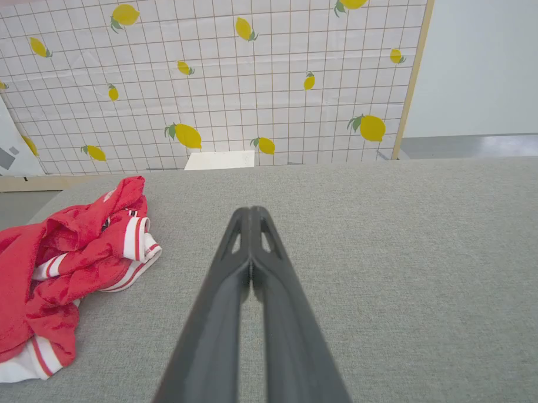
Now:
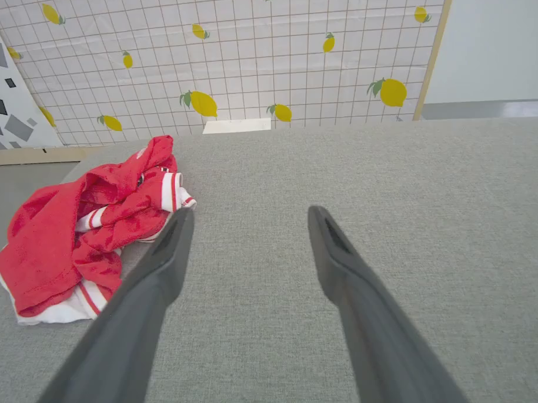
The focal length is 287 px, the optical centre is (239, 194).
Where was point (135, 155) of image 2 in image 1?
[102, 198]
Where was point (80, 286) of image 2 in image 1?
[32, 341]
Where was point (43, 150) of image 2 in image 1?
[24, 178]
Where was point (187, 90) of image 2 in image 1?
[172, 122]
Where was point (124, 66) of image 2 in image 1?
[110, 98]
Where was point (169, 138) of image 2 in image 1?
[140, 179]
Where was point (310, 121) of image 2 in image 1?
[292, 154]
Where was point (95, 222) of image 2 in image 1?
[52, 271]
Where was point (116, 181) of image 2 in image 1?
[77, 228]
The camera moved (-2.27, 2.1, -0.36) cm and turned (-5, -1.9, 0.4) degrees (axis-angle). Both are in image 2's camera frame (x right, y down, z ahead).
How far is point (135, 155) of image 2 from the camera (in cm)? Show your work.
In image 1: (102, 198)
Lens distortion: small
Without the rotation = (102, 198) rotated by (5, 1.9, -0.4) degrees = (113, 174)
Shift in x = 113 - 135 = -22 px
Pixels from centre = 113 - 239 = -126 px
Depth = (focal length · move right - pixels from centre · move ahead) / shift = (287 · (-2.27) - (-126) · (-0.36)) / (-22) = (-651.49 - 45.36) / (-22) = -696.85 / (-22) = 31.7 cm
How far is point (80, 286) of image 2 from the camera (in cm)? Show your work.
In image 1: (32, 341)
Lens distortion: too large to triangulate
Depth by eye ≈ 24.6 cm
